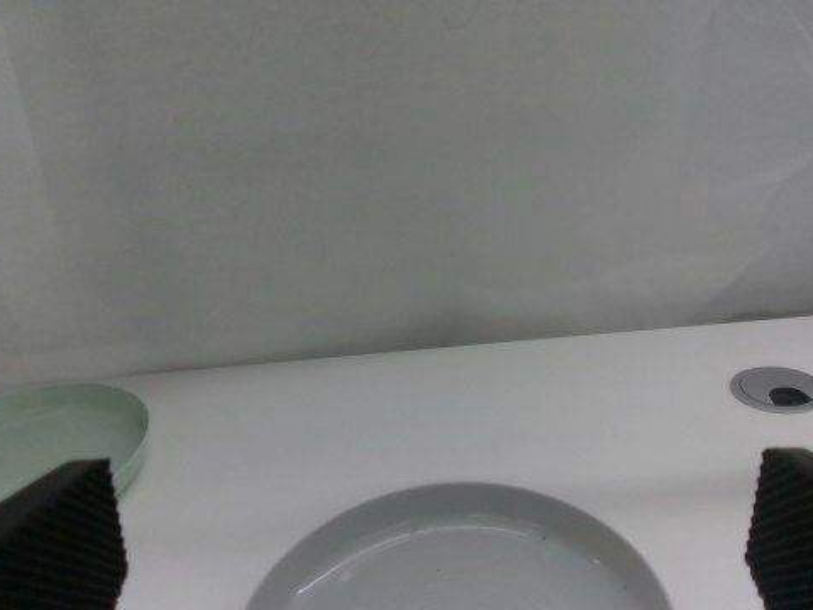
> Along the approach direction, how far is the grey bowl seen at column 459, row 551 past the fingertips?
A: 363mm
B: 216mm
B
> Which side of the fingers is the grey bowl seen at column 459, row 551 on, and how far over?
Right: 19mm
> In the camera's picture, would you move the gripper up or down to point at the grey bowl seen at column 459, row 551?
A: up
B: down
B
